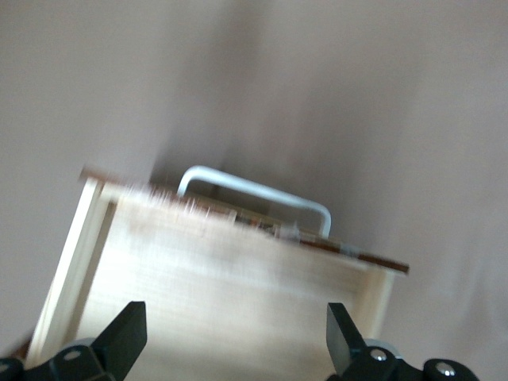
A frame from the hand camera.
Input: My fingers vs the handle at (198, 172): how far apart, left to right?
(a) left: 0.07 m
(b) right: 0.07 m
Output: a
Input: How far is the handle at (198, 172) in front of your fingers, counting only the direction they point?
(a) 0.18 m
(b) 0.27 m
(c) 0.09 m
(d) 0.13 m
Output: b
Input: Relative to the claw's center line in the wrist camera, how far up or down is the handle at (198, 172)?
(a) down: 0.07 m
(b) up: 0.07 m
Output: b
